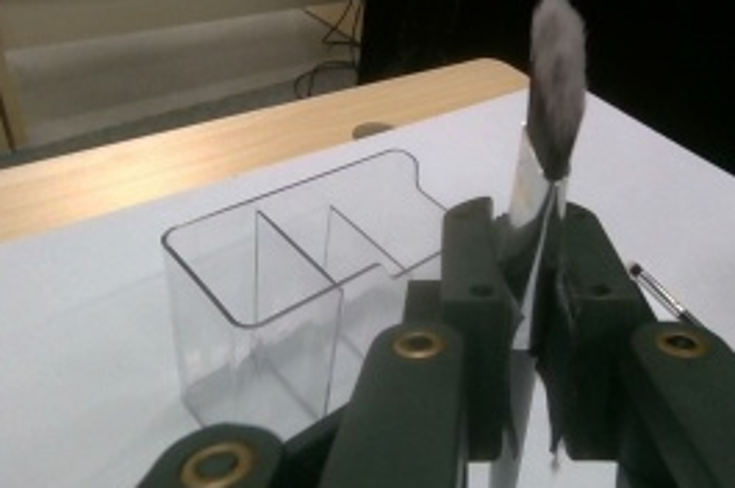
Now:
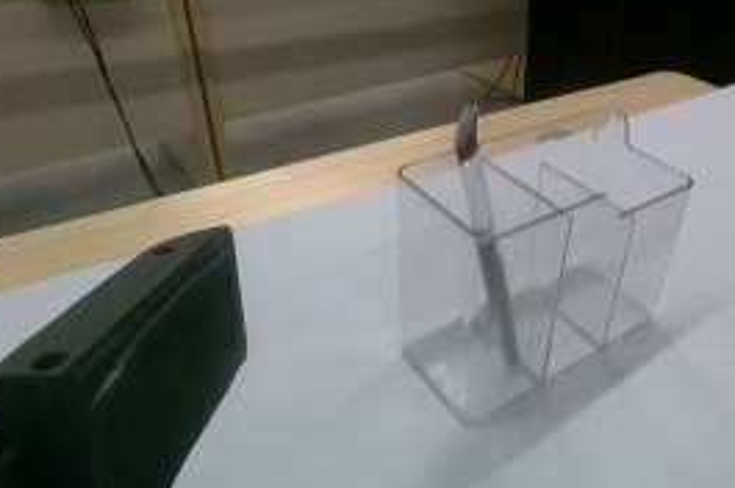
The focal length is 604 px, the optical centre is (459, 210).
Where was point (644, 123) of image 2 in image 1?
[458, 122]
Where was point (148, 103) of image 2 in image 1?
out of view
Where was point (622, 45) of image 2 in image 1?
[461, 5]
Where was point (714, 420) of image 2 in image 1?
hidden
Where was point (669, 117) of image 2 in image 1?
[483, 117]
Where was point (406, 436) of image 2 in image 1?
out of view
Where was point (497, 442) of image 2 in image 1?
out of view
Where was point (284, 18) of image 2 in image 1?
out of view
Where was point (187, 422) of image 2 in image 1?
on the gripper
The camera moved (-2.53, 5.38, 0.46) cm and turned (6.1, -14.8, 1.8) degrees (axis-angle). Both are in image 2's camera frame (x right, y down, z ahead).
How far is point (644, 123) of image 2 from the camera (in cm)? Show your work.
Match in image 1: (458, 122)
Lens distortion: small
With the camera's turn undone = (458, 122) rotated by (-6.1, 14.8, -1.8) degrees = (615, 183)
Disparity in y = 183 - 123 = 60 px
Pixels from centre = 183 - 210 = -27 px
Depth = (focal length * move down - pixels from centre * move ahead) / disparity = (604 * 5.38 - (-27) * 0.46) / 60 = (3249.52 - (-12.42)) / 60 = 3261.94 / 60 = 54.4 cm
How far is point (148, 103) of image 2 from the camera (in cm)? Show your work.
Match in image 1: out of view, so can't triangulate
Depth by eye ≈ 133.9 cm
